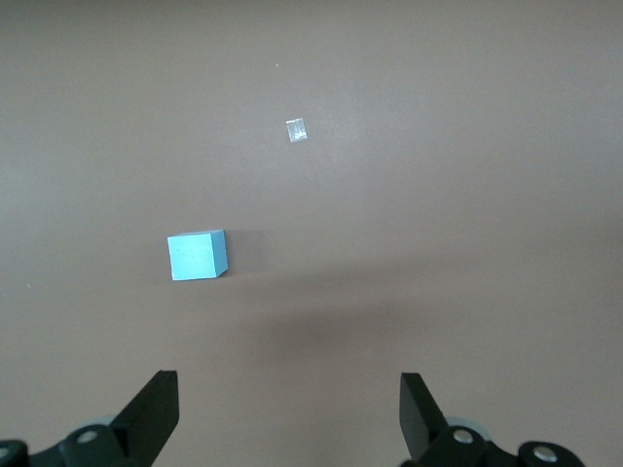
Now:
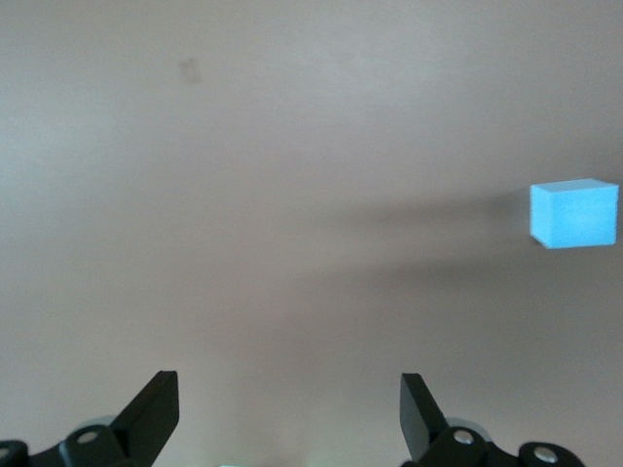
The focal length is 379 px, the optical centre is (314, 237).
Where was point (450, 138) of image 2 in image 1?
[524, 189]
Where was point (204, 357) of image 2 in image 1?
[287, 408]
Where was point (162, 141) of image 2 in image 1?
[264, 192]
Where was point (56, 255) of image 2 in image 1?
[126, 309]
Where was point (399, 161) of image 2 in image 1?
[484, 209]
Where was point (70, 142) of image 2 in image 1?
[163, 193]
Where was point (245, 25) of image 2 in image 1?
[355, 96]
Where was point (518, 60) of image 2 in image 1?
[572, 132]
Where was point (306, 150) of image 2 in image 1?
[404, 199]
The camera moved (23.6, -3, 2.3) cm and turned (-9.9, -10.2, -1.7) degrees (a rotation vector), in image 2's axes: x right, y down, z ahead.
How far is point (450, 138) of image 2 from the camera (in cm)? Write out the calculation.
Same point in image 1: (524, 189)
Lens distortion: small
With the camera's turn undone = (524, 189) rotated by (9.9, 10.2, 1.7) degrees = (637, 118)
Disparity in x = 637 - 450 = 187 px
Pixels from centre = 637 - 314 = 323 px
Depth = (focal length · move right - pixels from centre · move ahead) / disparity = (379 · 23.6 - 323 · 2.3) / 187 = (8944.4 - 742.9) / 187 = 8201.5 / 187 = 43.9 cm
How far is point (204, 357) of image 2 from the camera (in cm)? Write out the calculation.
Same point in image 1: (287, 408)
Lens distortion: small
With the camera's turn undone = (287, 408) rotated by (9.9, 10.2, 1.7) degrees = (351, 335)
Disparity in x = 351 - 204 = 147 px
Pixels from centre = 351 - 314 = 37 px
Depth = (focal length · move right - pixels from centre · move ahead) / disparity = (379 · 23.6 - 37 · 2.3) / 147 = (8944.4 - 85.1) / 147 = 8859.3 / 147 = 60.3 cm
